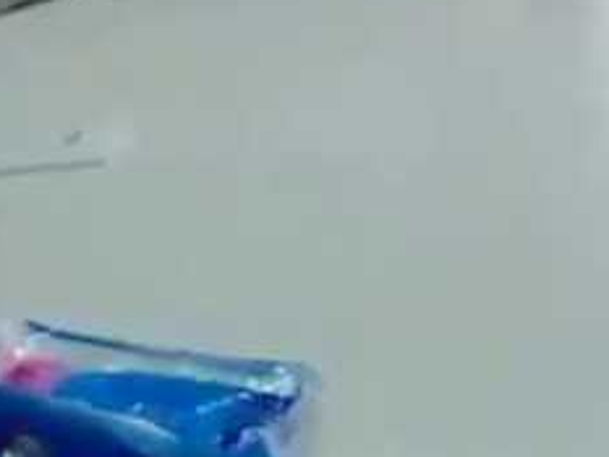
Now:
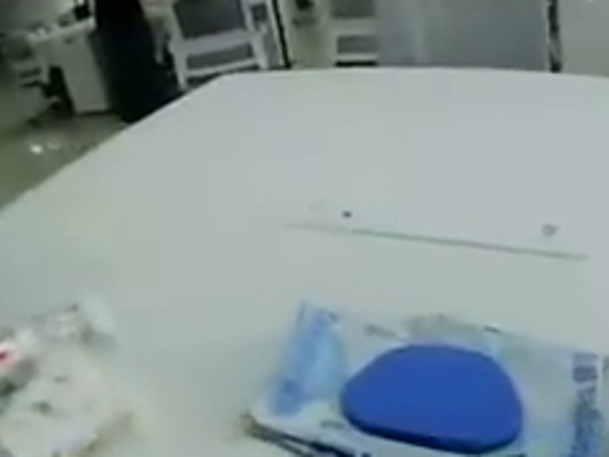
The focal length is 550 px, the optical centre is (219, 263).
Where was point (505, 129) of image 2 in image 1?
[135, 31]
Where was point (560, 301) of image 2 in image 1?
[26, 226]
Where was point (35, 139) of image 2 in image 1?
out of view
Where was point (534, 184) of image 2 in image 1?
[110, 85]
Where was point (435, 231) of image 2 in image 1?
out of view
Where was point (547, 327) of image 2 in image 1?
out of view
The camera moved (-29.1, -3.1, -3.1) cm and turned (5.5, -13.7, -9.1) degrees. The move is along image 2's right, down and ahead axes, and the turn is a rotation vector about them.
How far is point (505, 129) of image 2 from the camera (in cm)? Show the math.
In image 1: (135, 31)
Lens distortion: too large to triangulate
Depth by eye ~ 63.7 cm
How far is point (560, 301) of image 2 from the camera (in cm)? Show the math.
In image 1: (26, 226)
Lens distortion: too large to triangulate
Depth by eye ~ 35.5 cm
